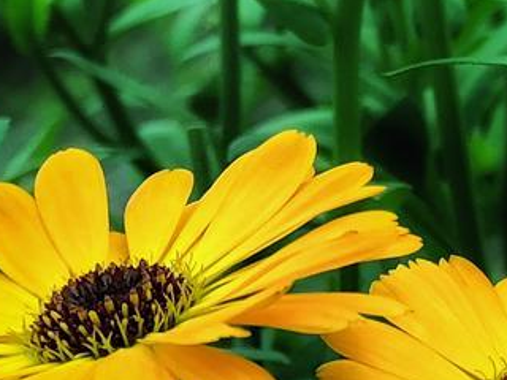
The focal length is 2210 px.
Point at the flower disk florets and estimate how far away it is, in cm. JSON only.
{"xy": [110, 311], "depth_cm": 20.0}
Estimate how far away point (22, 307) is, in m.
0.209
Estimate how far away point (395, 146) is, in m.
0.275
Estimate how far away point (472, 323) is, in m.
0.198
